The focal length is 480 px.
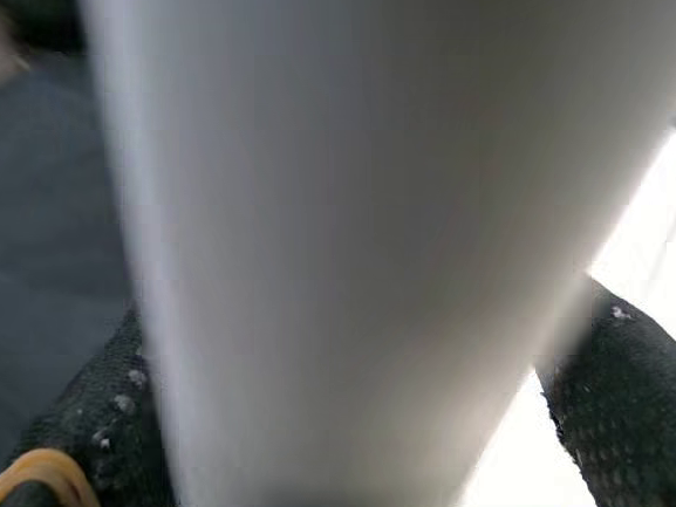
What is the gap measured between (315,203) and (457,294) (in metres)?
0.017

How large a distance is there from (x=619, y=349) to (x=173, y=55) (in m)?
0.066

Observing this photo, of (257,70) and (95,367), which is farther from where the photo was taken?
(95,367)

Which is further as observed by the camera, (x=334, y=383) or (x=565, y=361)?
(x=565, y=361)

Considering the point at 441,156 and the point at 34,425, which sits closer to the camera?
the point at 441,156

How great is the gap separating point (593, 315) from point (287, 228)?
0.047 meters

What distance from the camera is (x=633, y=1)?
35 millimetres

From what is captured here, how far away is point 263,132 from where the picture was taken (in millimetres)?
37

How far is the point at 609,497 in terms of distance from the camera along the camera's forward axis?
0.068m

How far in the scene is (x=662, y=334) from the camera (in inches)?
2.75

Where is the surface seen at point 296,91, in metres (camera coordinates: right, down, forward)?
(-0.003, -0.012, 0.035)

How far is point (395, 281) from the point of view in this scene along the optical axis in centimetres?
4.3

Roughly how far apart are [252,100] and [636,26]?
0.029 metres

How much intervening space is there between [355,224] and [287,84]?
0.040ft

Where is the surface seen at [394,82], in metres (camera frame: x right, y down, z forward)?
(0.004, -0.012, 0.034)

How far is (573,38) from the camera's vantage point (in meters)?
0.034

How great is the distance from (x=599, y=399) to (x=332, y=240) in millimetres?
54

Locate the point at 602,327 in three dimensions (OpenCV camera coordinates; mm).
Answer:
(37, 10, 66)

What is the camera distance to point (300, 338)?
47 mm

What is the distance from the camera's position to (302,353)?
48 millimetres

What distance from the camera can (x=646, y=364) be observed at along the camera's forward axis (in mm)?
63
